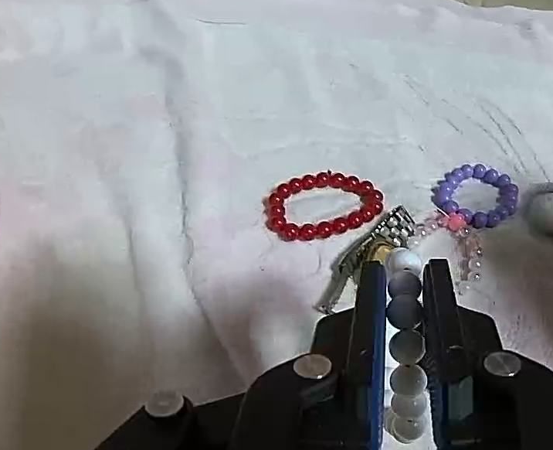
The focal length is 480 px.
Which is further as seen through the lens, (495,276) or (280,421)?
(495,276)

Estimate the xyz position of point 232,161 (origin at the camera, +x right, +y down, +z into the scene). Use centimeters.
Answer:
(-2.9, -4.0, 30.7)

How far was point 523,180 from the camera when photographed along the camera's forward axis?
0.293 metres

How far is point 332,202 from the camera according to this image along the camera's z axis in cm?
28.3

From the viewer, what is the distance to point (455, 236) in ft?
0.848

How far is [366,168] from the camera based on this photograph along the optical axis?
0.992ft

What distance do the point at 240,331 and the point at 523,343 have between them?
0.471ft

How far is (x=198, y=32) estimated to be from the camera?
428 millimetres

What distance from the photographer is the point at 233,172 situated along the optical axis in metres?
0.302

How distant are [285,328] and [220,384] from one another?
0.043 metres

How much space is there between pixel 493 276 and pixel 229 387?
154 mm

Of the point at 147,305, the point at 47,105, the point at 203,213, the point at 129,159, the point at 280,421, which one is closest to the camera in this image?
the point at 280,421

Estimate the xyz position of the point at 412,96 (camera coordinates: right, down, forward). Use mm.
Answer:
(108, -103, 358)

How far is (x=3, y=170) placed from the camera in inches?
11.90

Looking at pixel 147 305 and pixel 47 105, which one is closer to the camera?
pixel 147 305

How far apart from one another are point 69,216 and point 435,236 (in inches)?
8.72

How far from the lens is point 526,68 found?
1.297 feet

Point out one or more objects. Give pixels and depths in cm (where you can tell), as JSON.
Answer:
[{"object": "red bead bracelet", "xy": [324, 206]}, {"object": "pink cloth", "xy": [243, 101], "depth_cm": 35.3}, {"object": "white pearl bracelet", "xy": [405, 349]}, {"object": "purple bead bracelet", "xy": [475, 198]}]
